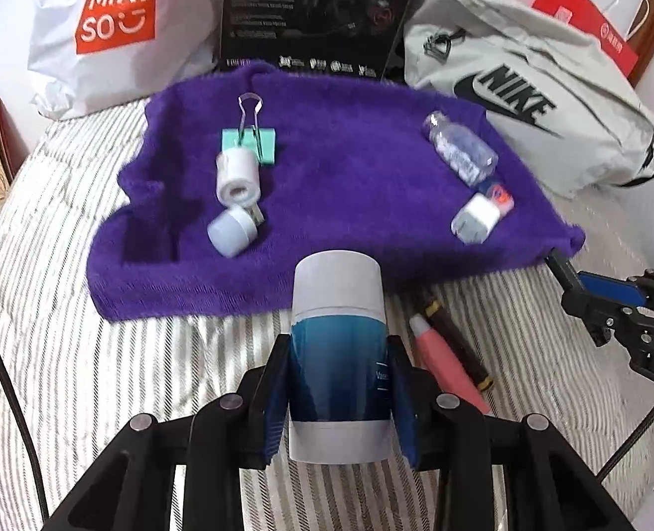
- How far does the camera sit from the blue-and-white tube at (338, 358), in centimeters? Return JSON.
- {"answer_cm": 9.4}
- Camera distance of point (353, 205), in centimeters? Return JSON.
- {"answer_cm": 21.7}
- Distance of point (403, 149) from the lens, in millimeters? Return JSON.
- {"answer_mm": 268}
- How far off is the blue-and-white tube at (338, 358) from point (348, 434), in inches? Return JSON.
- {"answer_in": 1.0}
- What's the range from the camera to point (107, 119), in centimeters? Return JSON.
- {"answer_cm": 23.9}
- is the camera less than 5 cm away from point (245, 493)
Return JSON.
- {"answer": false}
